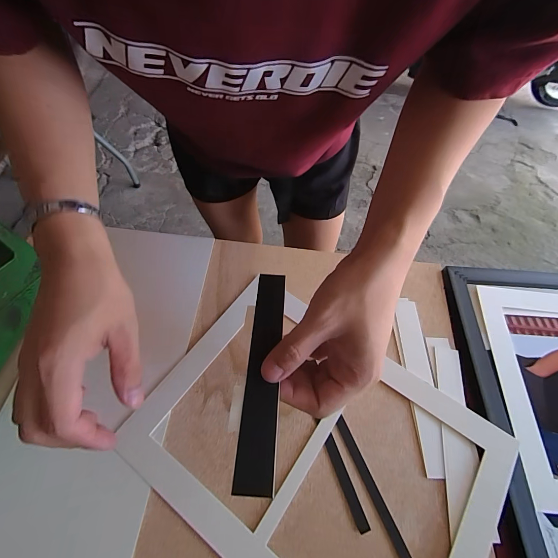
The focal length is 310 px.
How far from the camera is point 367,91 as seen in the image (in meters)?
0.263

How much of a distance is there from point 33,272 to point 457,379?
454 millimetres

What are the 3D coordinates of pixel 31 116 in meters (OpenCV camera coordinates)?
(-0.200, -0.132, 0.255)

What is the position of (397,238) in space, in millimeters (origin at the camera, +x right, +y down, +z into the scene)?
(85, -29, 224)

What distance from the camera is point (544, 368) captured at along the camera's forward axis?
1.108ft

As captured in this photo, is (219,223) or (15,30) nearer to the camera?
(15,30)

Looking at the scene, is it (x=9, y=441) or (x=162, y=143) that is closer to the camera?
(x=9, y=441)

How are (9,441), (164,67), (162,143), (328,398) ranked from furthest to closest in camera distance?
(162,143), (9,441), (164,67), (328,398)

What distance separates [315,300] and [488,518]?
0.239 m

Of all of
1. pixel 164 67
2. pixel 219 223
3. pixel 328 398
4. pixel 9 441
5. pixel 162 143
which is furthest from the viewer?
pixel 162 143

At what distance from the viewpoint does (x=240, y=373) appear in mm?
318

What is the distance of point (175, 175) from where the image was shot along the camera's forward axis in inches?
60.06

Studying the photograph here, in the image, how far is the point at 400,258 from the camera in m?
0.225

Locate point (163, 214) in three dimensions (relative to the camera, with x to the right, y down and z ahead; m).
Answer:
(-0.515, -0.288, 1.402)

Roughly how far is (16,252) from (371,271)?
0.335m

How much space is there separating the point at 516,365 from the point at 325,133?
12.51 inches

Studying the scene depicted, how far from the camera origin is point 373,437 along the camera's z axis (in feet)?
0.971

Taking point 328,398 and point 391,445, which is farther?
point 391,445

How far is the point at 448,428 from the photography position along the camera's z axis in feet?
0.976

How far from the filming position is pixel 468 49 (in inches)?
9.70

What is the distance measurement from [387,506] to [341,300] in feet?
0.639

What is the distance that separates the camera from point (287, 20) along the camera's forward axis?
0.209 m

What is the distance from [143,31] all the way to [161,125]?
1806 mm
